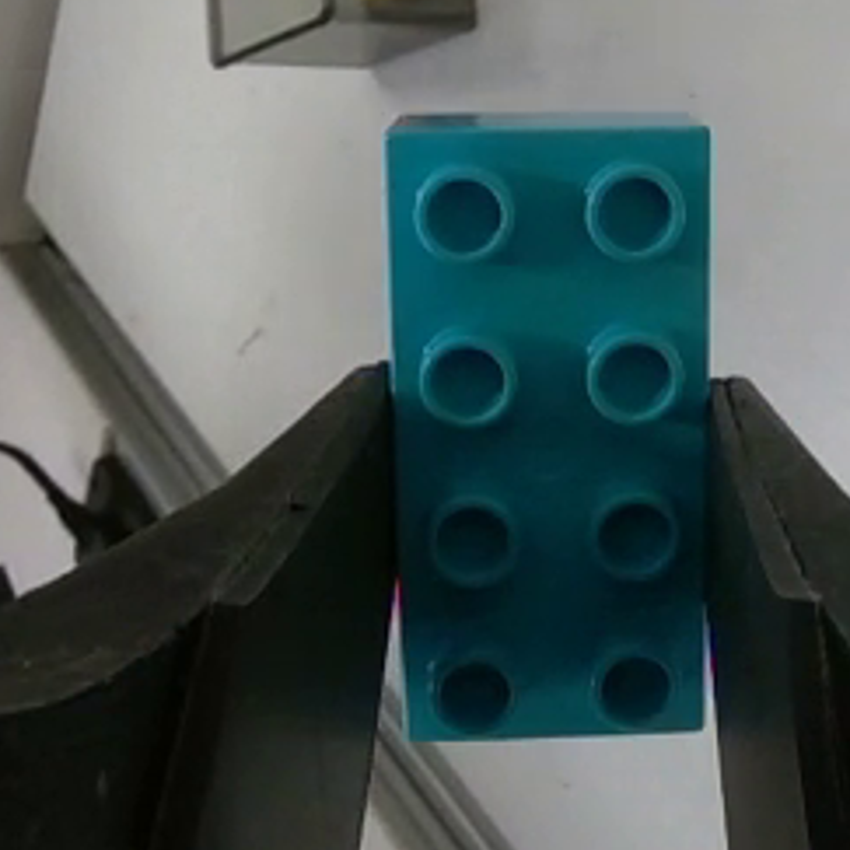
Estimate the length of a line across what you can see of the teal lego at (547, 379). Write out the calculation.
Physical size ≈ 6.1 cm
Edge pixels: (547, 117), (547, 736)
Apparent size = 736 − 117 = 619 px
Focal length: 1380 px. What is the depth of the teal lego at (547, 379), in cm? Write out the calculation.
Distance from the camera = focal length × physical size / apparent size = 1380 × 6.1 / 619 = 13.6 cm
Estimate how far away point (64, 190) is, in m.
0.75
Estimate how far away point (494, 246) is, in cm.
12.8
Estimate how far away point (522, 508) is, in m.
0.13
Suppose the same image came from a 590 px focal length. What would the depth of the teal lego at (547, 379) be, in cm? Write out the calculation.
Distance from the camera = focal length × physical size / apparent size = 590 × 6.1 / 619 = 5.8 cm
